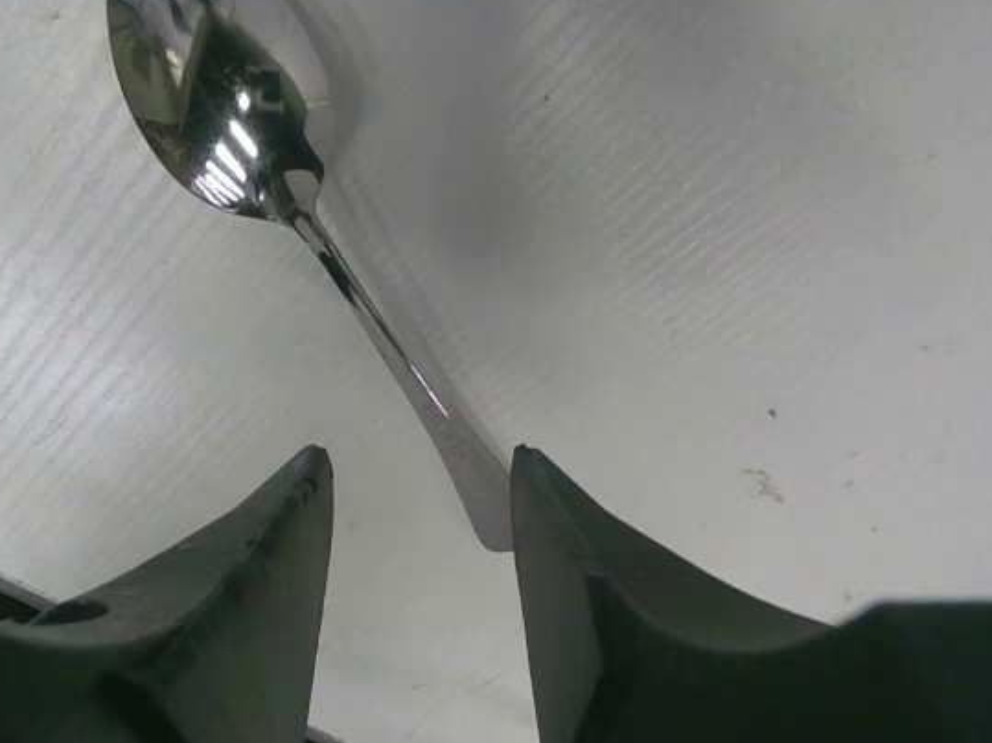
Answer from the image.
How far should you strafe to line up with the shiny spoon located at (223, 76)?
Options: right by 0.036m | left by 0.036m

left by 0.036m

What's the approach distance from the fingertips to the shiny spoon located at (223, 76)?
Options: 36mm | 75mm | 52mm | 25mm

52mm

